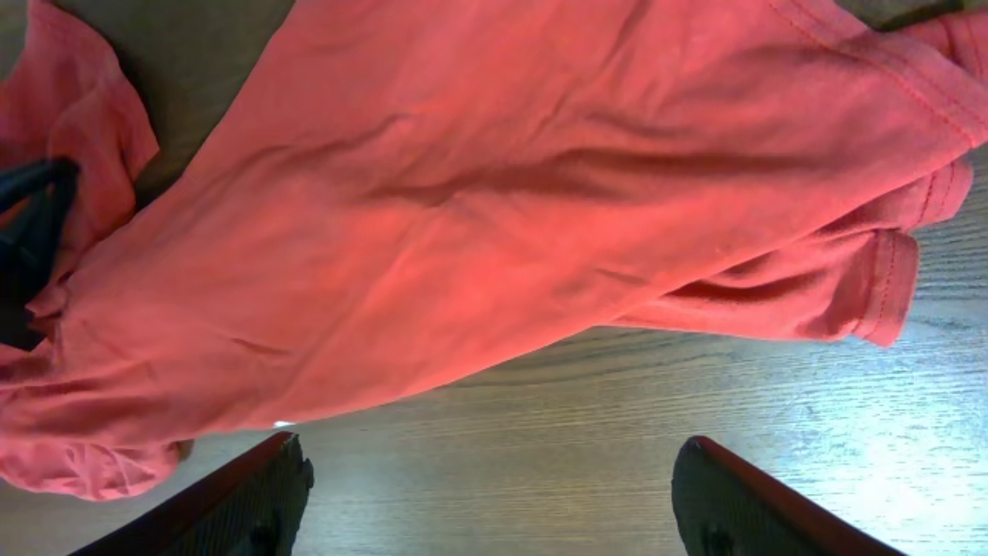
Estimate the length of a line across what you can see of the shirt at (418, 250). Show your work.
Actual size ≈ 47.5 cm
Opposite edges: (59, 250), (917, 250)
Apparent size = 917 − 59 = 858 px
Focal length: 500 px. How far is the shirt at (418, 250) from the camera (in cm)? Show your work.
Depth = focal length × actual size / apparent size = 500 × 47.5 / 858 = 27.7 cm
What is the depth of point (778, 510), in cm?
6.4
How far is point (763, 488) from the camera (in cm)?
7.0
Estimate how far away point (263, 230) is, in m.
0.30
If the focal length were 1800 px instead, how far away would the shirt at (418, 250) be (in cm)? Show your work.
Depth = focal length × actual size / apparent size = 1800 × 47.5 / 858 = 99.7 cm
